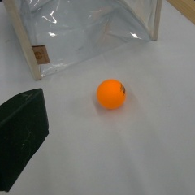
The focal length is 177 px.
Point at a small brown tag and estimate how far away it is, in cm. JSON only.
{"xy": [40, 53], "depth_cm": 24.9}
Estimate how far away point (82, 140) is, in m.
0.223
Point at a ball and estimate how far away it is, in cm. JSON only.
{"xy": [111, 94], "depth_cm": 22.8}
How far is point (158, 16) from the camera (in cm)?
30.7
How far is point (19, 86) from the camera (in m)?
0.270
